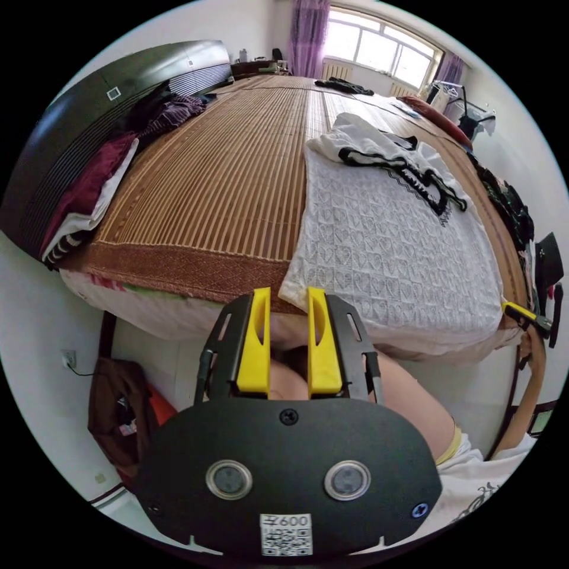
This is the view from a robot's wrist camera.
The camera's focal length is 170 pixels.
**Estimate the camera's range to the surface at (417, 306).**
23.2 cm

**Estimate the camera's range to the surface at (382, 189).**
30.5 cm

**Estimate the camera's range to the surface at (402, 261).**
25.1 cm

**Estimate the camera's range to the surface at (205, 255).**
23.6 cm

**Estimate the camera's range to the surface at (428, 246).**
26.8 cm

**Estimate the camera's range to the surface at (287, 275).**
22.0 cm

